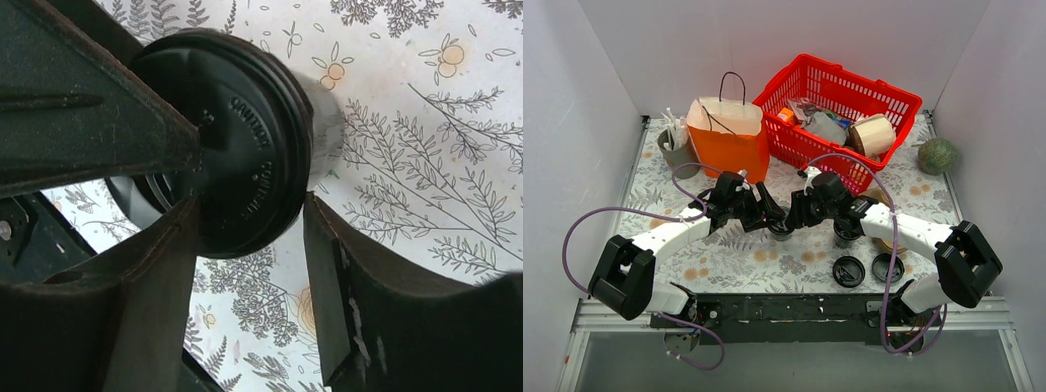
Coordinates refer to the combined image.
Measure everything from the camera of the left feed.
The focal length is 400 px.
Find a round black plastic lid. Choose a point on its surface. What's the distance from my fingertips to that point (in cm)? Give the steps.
Where the fingertips would meet: pixel (251, 204), depth ≈ 14.9 cm
Round black plastic lid: pixel (239, 164), depth ≈ 13.9 cm
Ahead = object depth - fingertip depth = 13.9 - 14.9 = -1.0 cm
Right of the fingertips ≈ -0.4 cm
Down from the fingertips ≈ -1.5 cm
Total distance = √(ahead² + right² + down²) = √((-1.0)² + (-0.4)² + (-1.5)²) = 1.8 cm
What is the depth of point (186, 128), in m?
0.123
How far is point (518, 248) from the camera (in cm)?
19.5
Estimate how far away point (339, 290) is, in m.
0.088
